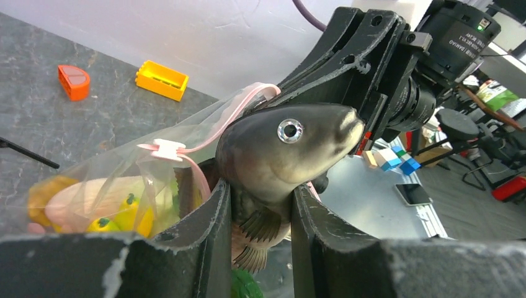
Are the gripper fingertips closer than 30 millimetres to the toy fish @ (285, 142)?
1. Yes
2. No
2.

